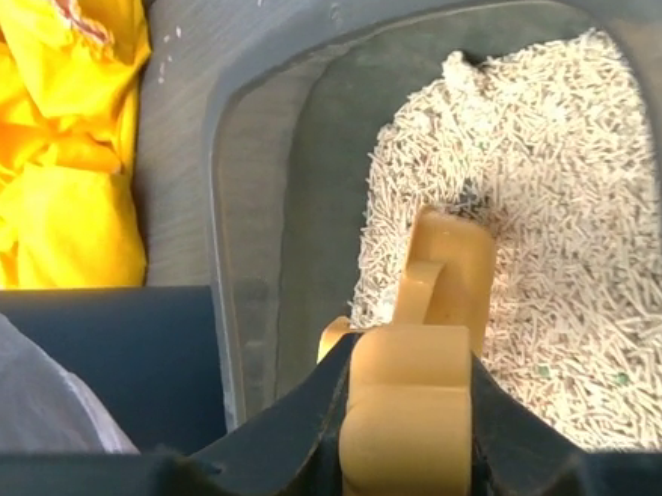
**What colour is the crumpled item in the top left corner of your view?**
It is bright yellow.

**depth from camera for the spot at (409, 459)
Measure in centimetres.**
7.6

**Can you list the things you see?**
I see a grey tray of pale pellet litter, a tan scoop-like tool, a crumpled yellow item, a dark blue surface, a greyish item at the lower left and part of my gripper.

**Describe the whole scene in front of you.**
I'm looking down into a grey tray partly filled with pale, stick-shaped pellets, with a tan scoop-like tool reaching into them from my gripper. The left part of the tray's bottom is bare. Outside the tray, on the left, are a crumpled yellow item on a grey floor and something dark blue below it.

